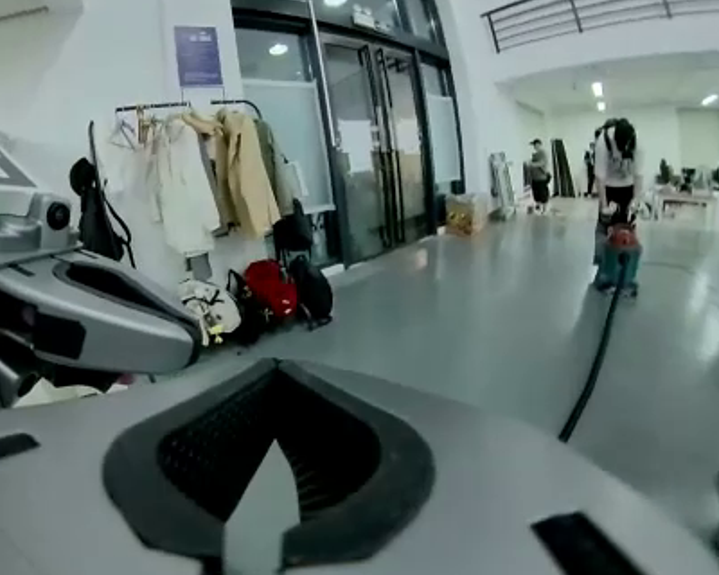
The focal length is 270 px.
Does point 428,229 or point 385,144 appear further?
point 428,229

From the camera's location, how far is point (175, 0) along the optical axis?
889mm

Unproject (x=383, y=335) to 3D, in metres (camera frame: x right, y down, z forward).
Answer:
(0.158, 0.305, 1.819)

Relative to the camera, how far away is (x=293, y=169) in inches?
64.57

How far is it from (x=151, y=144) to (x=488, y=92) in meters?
5.107

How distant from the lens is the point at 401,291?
2.399 meters

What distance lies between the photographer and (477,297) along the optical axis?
221.1 cm

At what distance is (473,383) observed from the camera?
1.377 m

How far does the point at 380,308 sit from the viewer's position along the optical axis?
7.036ft

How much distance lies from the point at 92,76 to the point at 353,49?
2.599 metres

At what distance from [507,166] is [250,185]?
486.0 centimetres

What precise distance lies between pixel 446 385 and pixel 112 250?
184.9 cm

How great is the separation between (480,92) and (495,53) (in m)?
1.226

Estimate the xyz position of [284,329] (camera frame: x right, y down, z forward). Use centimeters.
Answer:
(-50.8, 30.7, 187.6)

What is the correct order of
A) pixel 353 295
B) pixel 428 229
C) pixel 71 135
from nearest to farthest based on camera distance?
pixel 71 135
pixel 353 295
pixel 428 229

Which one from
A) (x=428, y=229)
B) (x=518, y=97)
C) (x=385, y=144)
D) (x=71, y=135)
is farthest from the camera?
(x=518, y=97)

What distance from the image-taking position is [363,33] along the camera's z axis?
2.301 meters

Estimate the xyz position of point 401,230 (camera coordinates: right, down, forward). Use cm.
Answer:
(54.5, -69.7, 346.3)

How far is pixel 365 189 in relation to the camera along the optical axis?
2918 mm

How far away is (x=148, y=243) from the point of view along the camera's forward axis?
1338mm

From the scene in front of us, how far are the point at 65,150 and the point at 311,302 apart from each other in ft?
6.220

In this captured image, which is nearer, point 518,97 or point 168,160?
point 168,160

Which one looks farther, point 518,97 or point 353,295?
point 518,97
